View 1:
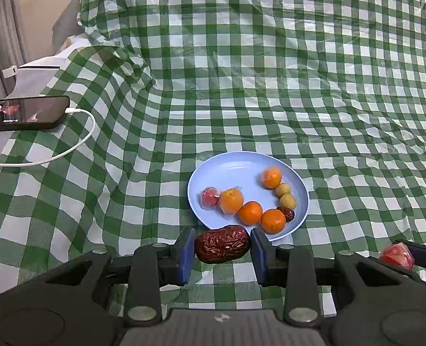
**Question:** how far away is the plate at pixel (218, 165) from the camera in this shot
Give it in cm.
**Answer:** 50.0

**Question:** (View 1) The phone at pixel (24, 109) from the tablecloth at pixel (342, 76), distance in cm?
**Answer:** 76.6

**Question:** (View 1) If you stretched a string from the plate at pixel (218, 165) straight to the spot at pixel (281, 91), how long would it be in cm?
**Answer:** 33.2

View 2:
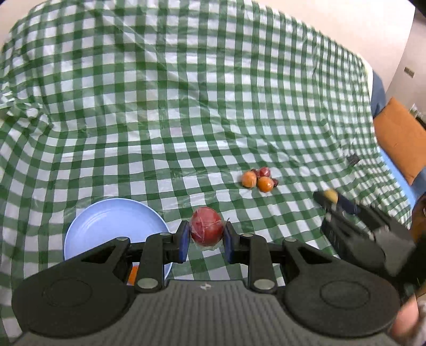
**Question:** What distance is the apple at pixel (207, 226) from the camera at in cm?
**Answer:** 13.6

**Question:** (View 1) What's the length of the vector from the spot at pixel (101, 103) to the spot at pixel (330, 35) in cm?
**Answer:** 62.6

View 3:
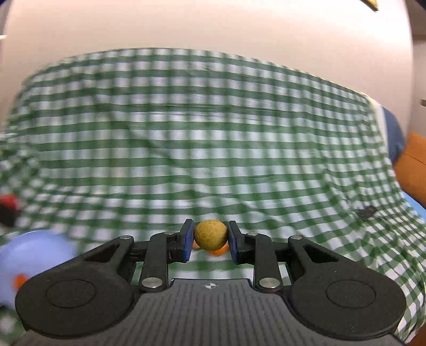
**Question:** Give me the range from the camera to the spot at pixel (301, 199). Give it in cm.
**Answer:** 55.6

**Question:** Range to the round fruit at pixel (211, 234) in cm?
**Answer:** 13.0

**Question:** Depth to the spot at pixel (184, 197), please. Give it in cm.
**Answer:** 53.0

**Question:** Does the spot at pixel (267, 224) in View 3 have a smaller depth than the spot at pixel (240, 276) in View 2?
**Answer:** no

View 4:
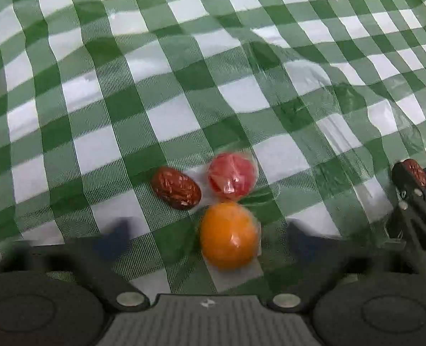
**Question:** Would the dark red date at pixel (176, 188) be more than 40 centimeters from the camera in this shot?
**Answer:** no

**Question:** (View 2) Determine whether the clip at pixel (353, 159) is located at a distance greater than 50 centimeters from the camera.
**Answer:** yes

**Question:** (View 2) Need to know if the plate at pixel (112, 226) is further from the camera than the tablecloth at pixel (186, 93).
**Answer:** no

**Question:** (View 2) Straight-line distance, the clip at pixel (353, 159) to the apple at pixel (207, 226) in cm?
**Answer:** 86.3

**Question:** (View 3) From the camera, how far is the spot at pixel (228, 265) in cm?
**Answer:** 34.8

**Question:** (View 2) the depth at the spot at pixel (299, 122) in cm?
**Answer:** 67.5

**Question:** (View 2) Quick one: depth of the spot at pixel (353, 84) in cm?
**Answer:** 72.8

